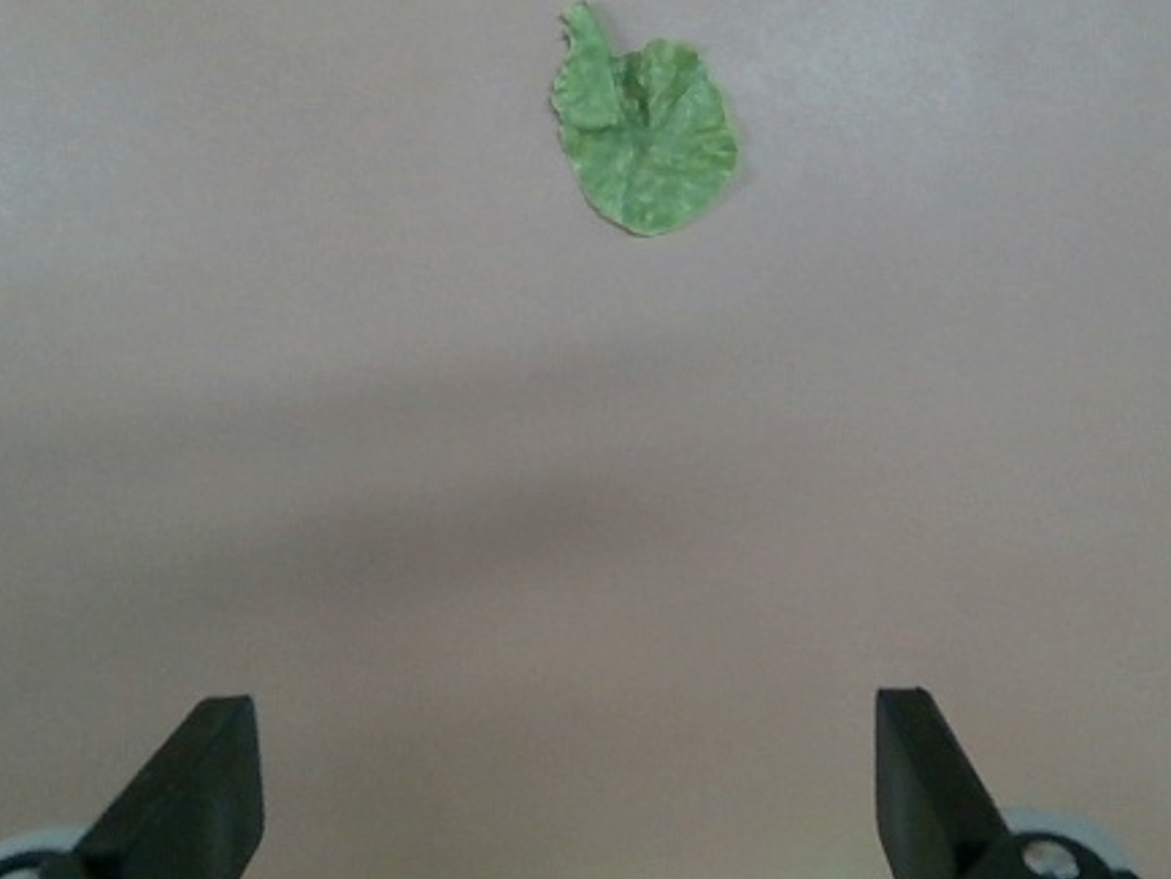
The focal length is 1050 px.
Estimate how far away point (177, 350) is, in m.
0.677
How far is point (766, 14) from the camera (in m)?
0.634
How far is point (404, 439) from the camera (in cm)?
68.0
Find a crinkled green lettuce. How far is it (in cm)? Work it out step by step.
Position in the image: (647, 139)
Edge pixels: (597, 17), (686, 220)
Apparent size = √((686 − 597)² + (220 − 17)²) = 222 px
Physical size ≈ 13.5 cm
Depth = focal length × physical size / apparent size = 1050 × 13.5 / 222 = 63.9 cm
